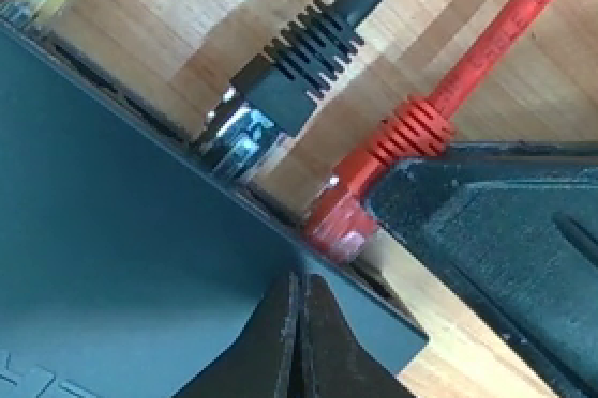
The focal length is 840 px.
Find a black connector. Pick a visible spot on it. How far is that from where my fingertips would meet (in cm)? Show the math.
Where the fingertips would meet: at (295, 294), depth ≈ 14.9 cm
Black connector: at (275, 93), depth ≈ 14.3 cm
Ahead = object depth - fingertip depth = 14.3 - 14.9 = -0.6 cm
Right of the fingertips ≈ -0.3 cm
Down from the fingertips ≈ -3.5 cm
Straight-line distance = sqrt(ahead^2 + right^2 + down^2) = sqrt((-0.6)^2 + (-0.3)^2 + (-3.5)^2) = 3.6 cm
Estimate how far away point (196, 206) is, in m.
0.137
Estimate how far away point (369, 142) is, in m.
0.164
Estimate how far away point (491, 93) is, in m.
0.177
